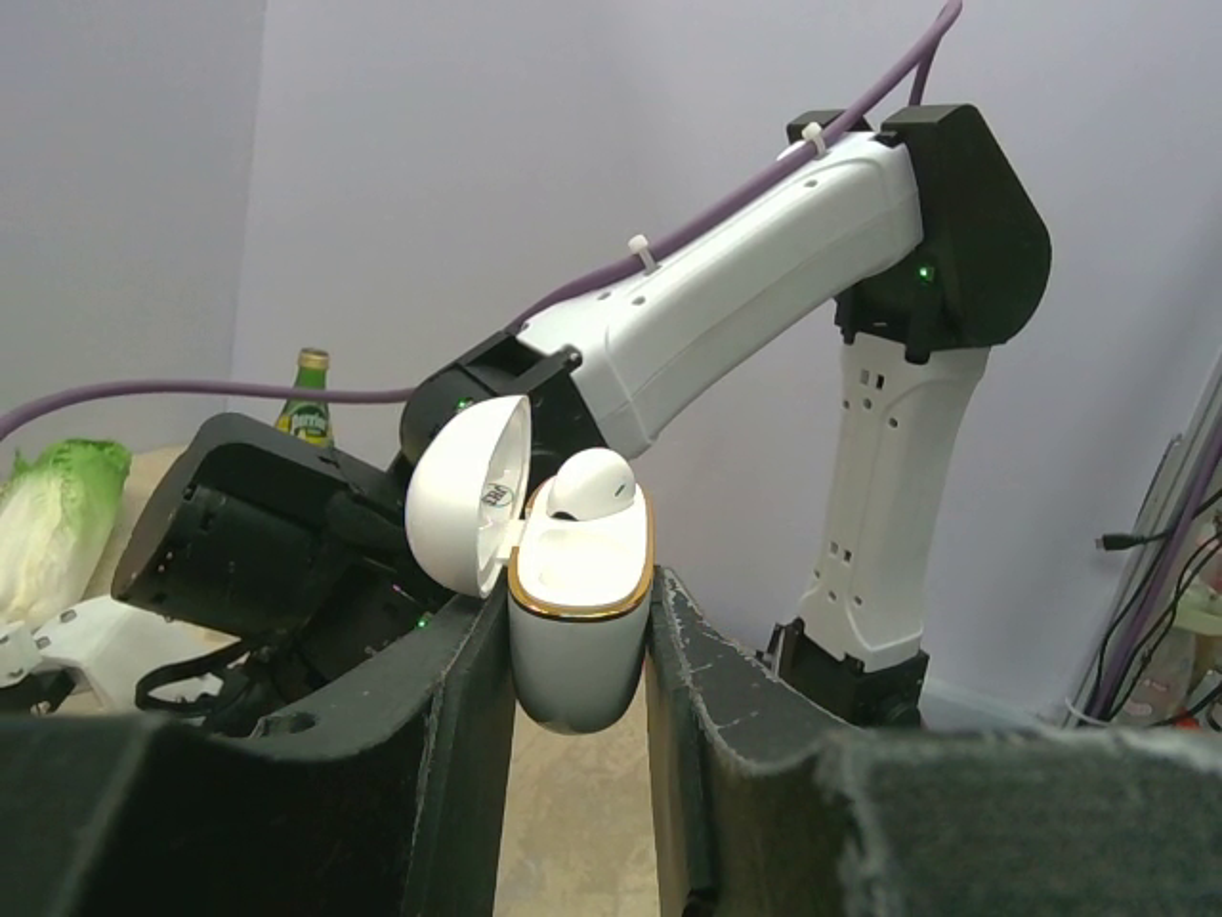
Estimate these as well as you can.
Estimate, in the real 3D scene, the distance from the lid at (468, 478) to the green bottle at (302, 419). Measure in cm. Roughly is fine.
About 65 cm.

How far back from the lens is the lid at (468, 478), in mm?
About 118 mm.

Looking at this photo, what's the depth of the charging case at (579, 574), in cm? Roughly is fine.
About 12 cm.

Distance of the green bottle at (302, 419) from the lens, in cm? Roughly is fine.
About 70 cm.

